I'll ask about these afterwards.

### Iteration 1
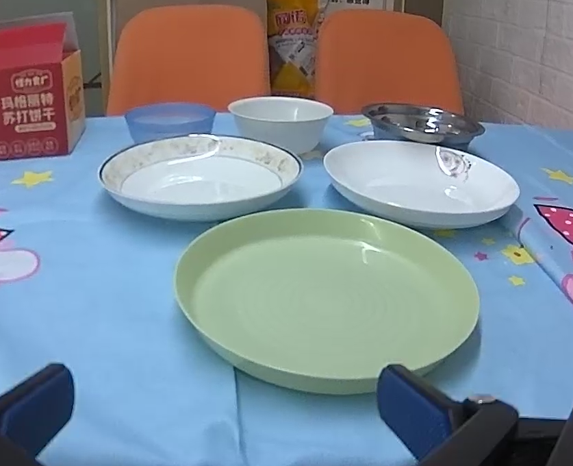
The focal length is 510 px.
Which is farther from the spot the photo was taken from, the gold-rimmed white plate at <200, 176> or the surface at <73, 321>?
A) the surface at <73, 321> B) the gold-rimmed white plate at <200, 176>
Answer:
B
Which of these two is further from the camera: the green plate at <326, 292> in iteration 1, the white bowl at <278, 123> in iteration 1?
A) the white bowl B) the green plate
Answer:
A
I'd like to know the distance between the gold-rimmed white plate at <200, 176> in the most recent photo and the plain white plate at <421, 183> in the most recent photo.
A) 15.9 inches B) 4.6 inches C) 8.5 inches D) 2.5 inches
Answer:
C

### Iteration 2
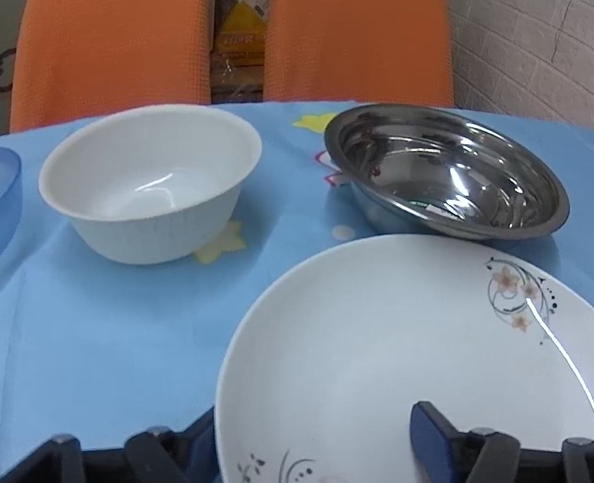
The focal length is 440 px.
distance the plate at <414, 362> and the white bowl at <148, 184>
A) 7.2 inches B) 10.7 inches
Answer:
A
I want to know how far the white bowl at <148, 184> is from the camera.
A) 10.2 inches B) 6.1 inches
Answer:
A
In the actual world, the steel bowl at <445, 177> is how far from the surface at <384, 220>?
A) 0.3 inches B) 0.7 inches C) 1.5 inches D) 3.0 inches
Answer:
D
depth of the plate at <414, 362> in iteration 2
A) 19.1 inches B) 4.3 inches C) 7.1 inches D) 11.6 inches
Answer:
C

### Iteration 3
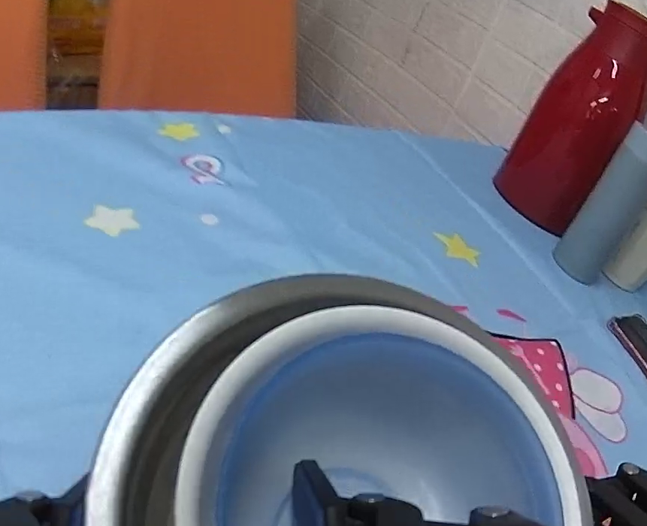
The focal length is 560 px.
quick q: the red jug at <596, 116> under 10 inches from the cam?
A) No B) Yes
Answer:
A
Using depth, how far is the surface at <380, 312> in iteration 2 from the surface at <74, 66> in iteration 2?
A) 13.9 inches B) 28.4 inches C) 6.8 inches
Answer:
B
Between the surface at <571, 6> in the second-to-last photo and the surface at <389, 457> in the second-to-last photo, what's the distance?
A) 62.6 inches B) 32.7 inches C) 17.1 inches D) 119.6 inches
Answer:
B
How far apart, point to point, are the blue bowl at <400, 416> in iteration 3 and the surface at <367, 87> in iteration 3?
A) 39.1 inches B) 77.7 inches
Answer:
A
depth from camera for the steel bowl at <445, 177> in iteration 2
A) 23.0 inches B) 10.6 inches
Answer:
B
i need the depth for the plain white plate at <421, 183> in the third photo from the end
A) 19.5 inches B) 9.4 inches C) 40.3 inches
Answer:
A
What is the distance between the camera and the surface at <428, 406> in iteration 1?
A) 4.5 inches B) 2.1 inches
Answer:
A
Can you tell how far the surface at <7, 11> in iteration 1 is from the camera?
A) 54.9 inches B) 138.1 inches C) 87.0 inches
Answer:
A
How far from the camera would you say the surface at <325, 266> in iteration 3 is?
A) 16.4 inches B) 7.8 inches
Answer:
A
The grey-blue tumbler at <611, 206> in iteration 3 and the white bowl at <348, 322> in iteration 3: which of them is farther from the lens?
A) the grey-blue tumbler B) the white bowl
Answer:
A
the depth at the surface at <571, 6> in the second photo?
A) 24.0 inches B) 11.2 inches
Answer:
A
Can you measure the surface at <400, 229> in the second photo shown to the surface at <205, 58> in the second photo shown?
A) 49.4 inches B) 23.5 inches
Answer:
B
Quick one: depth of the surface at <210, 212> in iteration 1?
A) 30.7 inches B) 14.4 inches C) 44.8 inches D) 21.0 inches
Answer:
B
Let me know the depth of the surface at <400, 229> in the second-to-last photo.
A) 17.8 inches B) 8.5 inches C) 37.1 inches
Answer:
B
